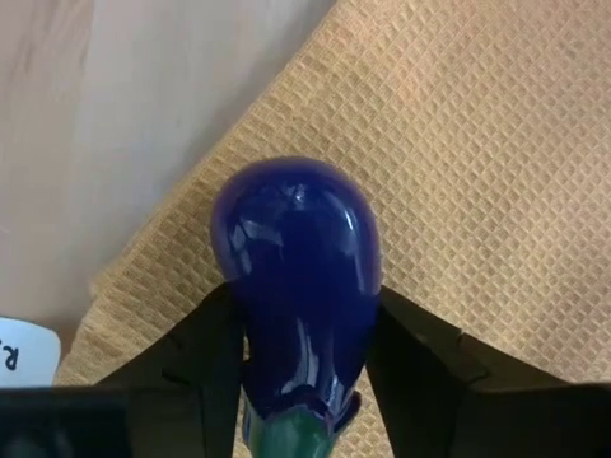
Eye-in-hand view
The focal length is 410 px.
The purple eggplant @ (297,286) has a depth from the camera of 8 cm.
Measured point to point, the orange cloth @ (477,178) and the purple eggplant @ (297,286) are 6 cm apart.
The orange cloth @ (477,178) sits 12 cm from the camera.
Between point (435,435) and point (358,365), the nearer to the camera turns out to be point (435,435).
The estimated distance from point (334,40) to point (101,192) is 7 cm.
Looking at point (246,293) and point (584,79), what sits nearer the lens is point (246,293).
